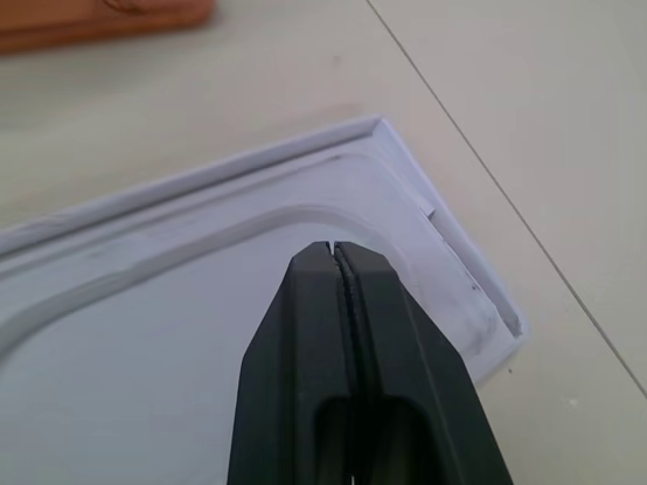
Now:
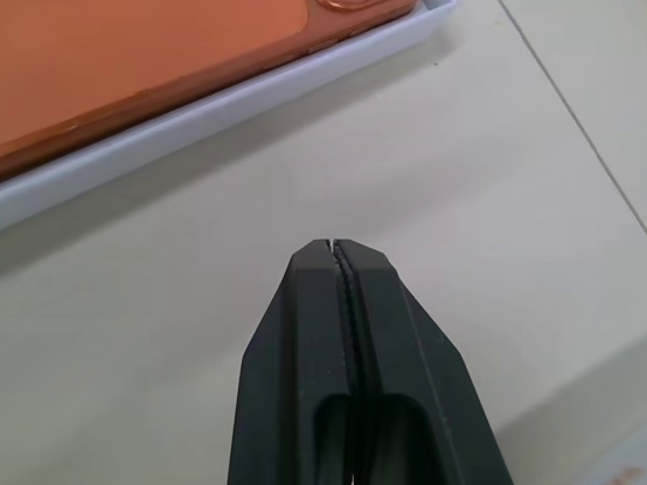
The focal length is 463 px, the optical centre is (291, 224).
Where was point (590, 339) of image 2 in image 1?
out of view
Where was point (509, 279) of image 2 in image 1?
out of view
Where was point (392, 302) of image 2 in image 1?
on the gripper
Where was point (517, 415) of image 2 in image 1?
out of view
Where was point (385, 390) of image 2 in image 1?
on the gripper
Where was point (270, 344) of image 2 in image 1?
on the gripper
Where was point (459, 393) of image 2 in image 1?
on the gripper
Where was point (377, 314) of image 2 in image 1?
on the gripper
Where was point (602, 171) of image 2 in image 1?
out of view
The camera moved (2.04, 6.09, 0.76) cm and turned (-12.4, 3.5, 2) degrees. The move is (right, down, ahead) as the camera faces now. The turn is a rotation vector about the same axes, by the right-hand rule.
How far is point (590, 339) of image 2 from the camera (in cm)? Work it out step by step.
In image 1: out of view, so can't triangulate
Estimated depth ≈ 16.9 cm
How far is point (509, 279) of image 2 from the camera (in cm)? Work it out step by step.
In image 1: out of view, so can't triangulate
Estimated depth ≈ 16.3 cm
